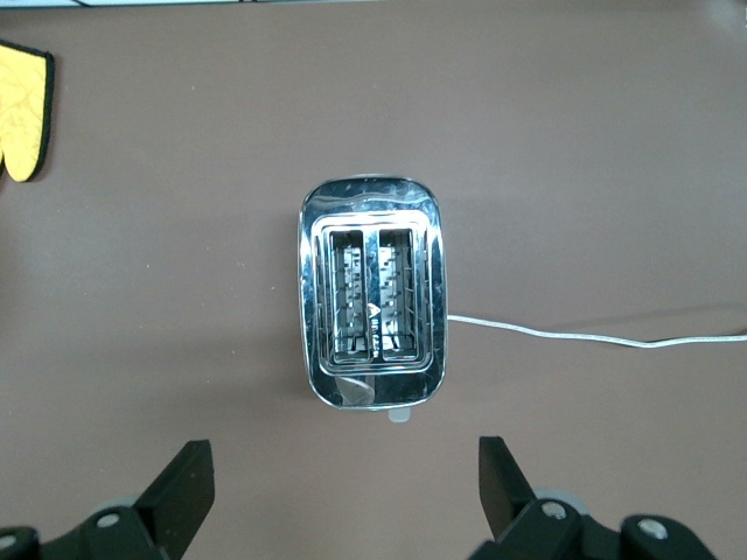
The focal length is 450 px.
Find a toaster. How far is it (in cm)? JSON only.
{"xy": [372, 292], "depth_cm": 47.8}
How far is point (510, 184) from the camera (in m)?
0.65
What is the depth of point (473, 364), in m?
0.66
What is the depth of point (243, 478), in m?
0.66
